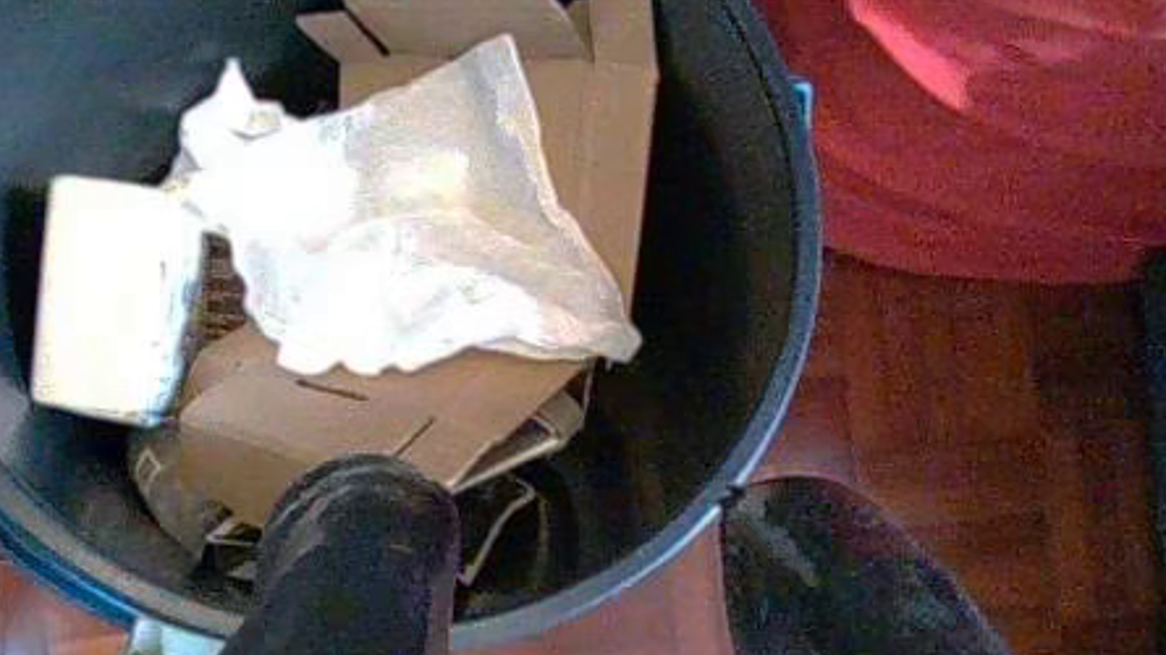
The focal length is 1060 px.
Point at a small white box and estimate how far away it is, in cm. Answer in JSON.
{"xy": [119, 299], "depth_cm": 40.4}
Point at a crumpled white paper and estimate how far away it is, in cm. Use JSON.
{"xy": [407, 226], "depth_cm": 46.7}
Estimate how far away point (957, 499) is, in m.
0.69
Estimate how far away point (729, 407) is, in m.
0.40
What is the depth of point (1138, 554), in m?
0.71
